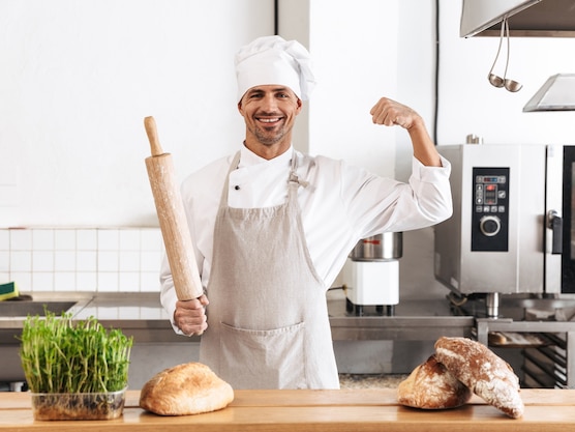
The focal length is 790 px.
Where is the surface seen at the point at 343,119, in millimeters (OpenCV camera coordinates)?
(248, -424, 3489)

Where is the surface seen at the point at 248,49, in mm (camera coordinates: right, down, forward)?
(-116, -500, 2381)

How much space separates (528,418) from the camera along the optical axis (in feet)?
4.90

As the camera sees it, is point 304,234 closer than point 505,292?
Yes

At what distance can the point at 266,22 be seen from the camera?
12.2 feet

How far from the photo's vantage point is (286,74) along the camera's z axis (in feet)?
7.64

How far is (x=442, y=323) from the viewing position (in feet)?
10.3

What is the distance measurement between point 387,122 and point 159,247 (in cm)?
185

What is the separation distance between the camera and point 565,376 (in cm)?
308

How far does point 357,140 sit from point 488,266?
0.81 meters

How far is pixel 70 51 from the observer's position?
365 cm

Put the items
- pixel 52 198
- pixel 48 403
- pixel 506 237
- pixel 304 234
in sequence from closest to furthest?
pixel 48 403 < pixel 304 234 < pixel 506 237 < pixel 52 198

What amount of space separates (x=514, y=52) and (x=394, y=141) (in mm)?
750

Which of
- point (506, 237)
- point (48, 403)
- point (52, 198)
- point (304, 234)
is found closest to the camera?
point (48, 403)

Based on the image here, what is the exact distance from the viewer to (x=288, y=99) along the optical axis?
2.31 meters

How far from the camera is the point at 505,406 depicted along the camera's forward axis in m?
1.48

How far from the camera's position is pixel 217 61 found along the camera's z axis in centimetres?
371

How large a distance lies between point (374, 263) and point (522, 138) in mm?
1067

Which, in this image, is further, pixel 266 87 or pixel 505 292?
pixel 505 292

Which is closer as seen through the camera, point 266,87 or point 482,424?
point 482,424

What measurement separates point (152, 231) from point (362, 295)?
1.04 meters

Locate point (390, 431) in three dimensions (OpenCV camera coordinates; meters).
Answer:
(0.19, 0.40, 1.47)

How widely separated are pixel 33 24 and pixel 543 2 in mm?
2660
